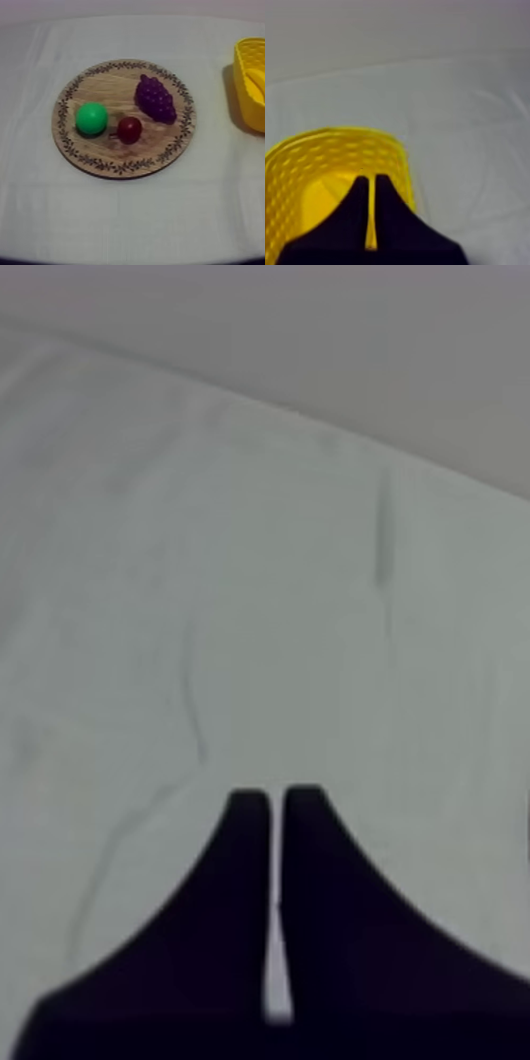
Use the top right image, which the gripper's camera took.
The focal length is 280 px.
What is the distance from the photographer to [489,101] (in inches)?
20.72

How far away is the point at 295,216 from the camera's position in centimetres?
35.6

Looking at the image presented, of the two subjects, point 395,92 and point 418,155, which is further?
point 395,92

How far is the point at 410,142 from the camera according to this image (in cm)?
46.1

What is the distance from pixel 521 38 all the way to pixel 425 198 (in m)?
0.469

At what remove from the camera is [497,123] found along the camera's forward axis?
49.2 centimetres

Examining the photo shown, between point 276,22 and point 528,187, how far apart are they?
54.0 cm

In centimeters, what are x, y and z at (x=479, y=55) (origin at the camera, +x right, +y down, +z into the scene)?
(19.4, -18.3, 61.4)

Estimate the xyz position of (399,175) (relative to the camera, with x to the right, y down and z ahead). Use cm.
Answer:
(0.2, 5.3, 34.2)

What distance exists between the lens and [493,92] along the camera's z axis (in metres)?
0.541

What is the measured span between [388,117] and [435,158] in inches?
4.52

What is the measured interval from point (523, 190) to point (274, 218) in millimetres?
376

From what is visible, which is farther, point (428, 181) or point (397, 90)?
point (397, 90)

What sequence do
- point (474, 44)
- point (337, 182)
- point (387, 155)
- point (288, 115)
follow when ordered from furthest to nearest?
point (474, 44)
point (288, 115)
point (337, 182)
point (387, 155)

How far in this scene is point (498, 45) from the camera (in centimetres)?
60.7

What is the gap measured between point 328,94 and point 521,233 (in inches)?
16.85

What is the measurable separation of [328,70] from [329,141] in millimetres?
257

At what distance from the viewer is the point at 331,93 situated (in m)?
0.527

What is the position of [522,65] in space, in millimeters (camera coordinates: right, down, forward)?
(305, -161, 602)

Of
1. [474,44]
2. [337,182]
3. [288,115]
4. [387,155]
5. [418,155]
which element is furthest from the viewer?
[474,44]

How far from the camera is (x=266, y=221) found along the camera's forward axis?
28.7 cm

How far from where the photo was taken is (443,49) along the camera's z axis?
1.929 ft

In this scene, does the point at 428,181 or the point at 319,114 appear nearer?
the point at 428,181
